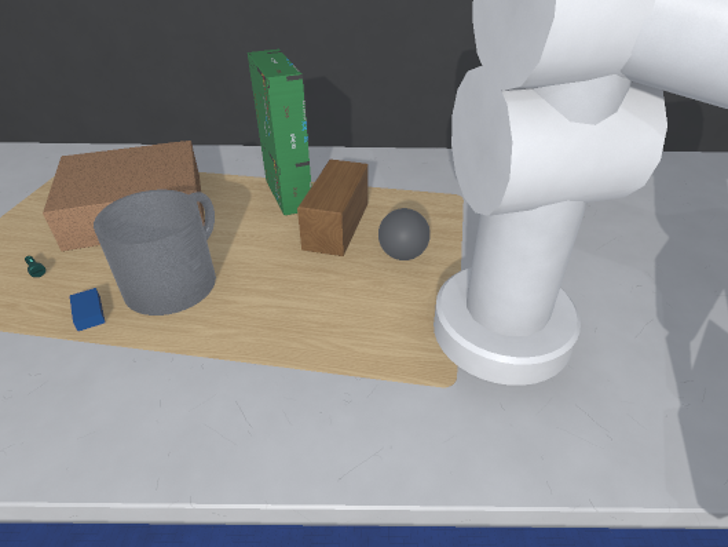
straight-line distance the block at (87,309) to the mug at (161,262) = 9.5 cm
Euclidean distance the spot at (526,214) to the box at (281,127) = 31.5 cm
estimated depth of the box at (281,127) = 55.7 cm
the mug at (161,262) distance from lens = 45.9 cm
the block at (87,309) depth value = 48.6 cm
